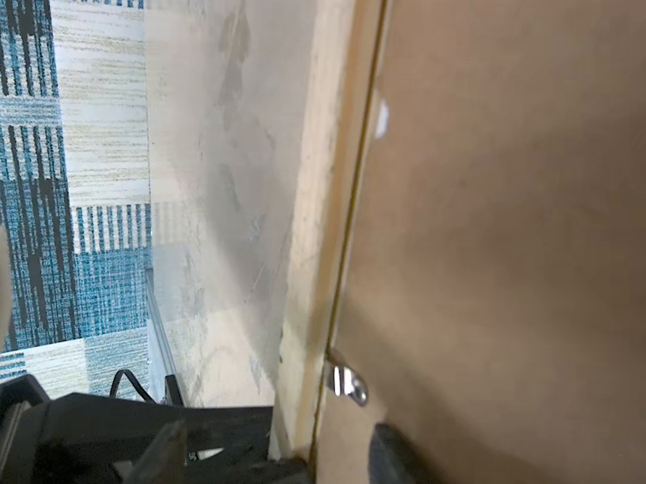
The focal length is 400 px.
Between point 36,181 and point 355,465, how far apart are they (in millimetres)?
578

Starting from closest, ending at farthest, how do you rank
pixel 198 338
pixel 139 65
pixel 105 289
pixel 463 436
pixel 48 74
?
pixel 463 436 < pixel 198 338 < pixel 48 74 < pixel 139 65 < pixel 105 289

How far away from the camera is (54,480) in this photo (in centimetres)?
12.1

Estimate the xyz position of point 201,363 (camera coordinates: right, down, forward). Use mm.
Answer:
(-101, 92, 326)

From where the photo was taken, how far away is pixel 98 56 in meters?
0.490

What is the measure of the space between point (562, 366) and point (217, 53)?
213mm

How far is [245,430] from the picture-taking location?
0.141 m

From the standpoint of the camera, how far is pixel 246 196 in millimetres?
198

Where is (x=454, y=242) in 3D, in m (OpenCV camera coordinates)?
(0.024, 0.000, 0.078)

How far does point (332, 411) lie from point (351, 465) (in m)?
0.013

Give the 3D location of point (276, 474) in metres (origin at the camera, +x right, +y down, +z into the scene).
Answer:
(-0.015, 0.066, 0.126)

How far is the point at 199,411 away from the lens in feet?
0.457

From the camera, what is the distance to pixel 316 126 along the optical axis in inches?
3.91

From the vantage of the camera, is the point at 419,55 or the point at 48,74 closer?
the point at 419,55

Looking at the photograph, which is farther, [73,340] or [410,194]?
[73,340]

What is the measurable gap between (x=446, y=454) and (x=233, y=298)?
166mm

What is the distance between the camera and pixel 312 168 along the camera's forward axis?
10.2cm

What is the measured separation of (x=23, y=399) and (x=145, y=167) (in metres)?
0.487

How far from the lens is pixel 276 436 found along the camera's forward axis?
13.7cm

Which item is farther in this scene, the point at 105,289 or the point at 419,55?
the point at 105,289

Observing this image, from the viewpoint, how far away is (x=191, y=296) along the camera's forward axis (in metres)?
0.339

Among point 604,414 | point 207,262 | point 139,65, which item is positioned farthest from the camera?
point 139,65
